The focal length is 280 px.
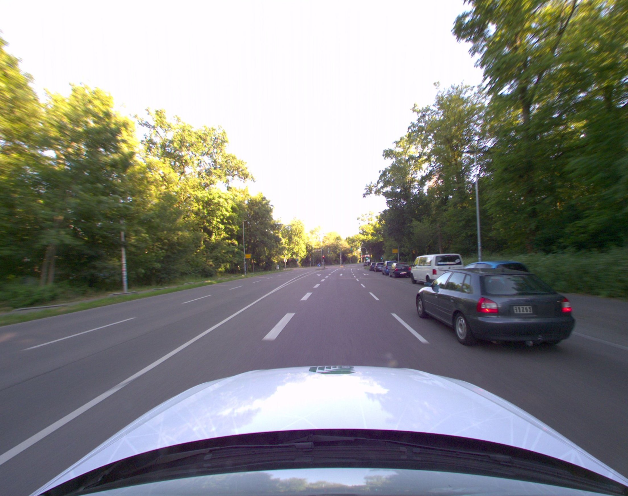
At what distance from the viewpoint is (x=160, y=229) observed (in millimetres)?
23103

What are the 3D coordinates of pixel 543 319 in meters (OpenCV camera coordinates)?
(3.07, 0.93, 3.47)

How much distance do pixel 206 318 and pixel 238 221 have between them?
32616 mm

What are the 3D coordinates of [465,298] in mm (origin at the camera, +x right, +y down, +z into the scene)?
(2785, 919, 4853)

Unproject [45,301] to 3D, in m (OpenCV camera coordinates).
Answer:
(-12.75, 2.55, 13.73)

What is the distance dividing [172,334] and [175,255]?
65.9 ft

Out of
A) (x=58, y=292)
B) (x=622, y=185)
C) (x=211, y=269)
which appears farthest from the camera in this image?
(x=211, y=269)

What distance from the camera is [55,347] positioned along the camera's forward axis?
5.51m

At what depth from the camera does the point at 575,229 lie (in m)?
13.8

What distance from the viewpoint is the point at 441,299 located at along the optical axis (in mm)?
5730

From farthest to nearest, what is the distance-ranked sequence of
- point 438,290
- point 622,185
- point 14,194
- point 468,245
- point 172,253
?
point 468,245 > point 172,253 > point 14,194 > point 622,185 > point 438,290

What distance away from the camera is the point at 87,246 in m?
16.4

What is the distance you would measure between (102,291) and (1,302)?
20.0ft

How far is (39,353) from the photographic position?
17.0ft

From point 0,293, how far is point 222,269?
24025 millimetres

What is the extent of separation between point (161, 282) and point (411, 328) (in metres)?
23.1

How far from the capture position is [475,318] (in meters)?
4.43

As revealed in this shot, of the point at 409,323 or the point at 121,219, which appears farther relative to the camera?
the point at 121,219

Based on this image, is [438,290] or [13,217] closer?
[438,290]

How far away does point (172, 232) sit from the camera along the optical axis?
76.4 feet

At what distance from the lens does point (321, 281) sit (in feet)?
74.2

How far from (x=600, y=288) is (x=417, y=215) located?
1286 inches

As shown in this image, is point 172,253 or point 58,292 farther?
point 172,253
